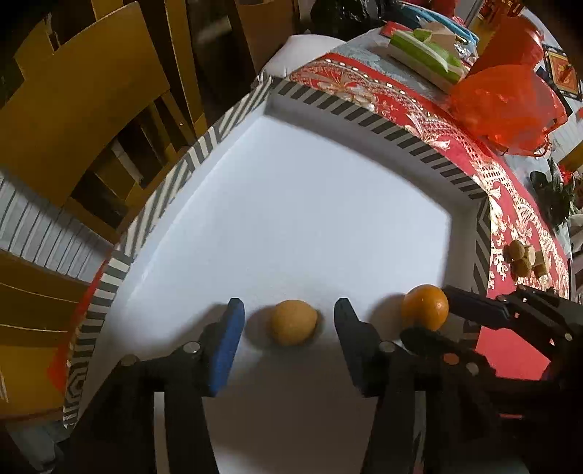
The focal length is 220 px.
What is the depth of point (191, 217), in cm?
14.2
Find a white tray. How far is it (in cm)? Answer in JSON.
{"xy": [292, 204], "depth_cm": 15.2}
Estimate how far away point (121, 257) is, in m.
0.099
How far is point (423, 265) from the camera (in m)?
0.149
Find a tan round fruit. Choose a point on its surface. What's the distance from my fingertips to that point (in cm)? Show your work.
Where the fingertips would meet: at (289, 303), depth ≈ 13.1 cm
Tan round fruit: at (293, 322), depth ≈ 10.7 cm
Ahead = object depth - fingertip depth = 10.7 - 13.1 = -2.4 cm
Right of the fingertips ≈ 0.2 cm
Down from the fingertips ≈ 0.3 cm
Distance = √(ahead² + right² + down²) = √((-2.4)² + 0.2² + 0.3²) = 2.4 cm
